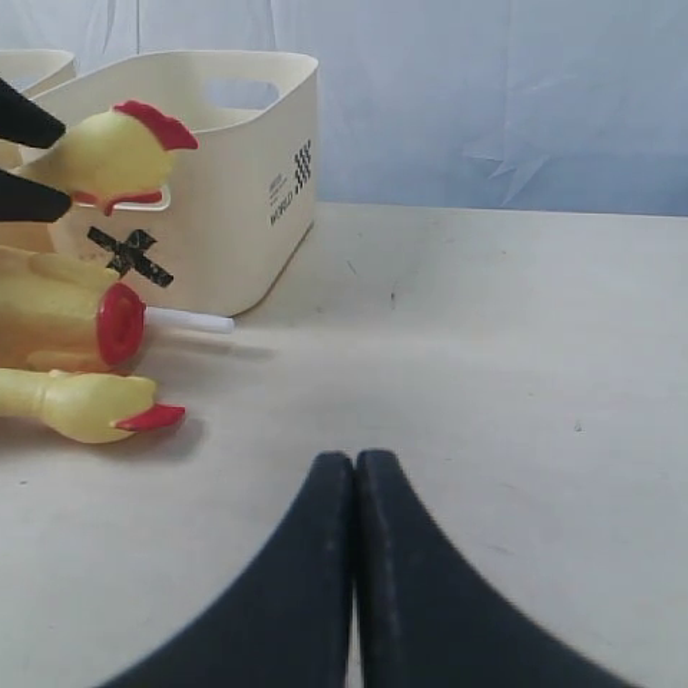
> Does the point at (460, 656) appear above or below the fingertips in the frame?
The point at (460, 656) appears below the fingertips in the frame.
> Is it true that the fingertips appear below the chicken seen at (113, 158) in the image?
Yes.
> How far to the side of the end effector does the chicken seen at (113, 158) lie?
Should be 12.2 centimetres left.
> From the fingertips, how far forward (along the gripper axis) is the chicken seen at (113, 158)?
That'd be 27.7 centimetres.
